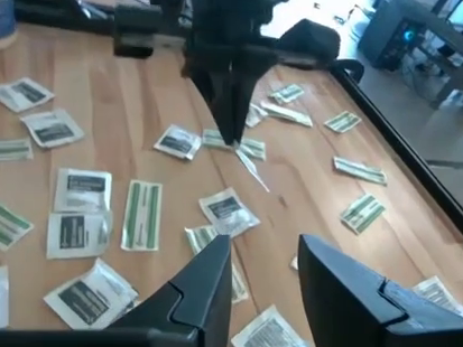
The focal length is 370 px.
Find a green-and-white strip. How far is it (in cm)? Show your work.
Position in the image: (141, 224)
Endpoints: (126, 215), (160, 217)
Span in the image = √((160 - 126)² + (217 - 215)²) = 34 px
Actual span ≈ 3.3 cm
Depth = focal length × actual span / span in the image = 370 × 3.3 / 34 = 35.9 cm
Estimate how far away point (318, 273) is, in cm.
8.8
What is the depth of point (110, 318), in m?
0.291
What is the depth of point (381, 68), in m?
3.494
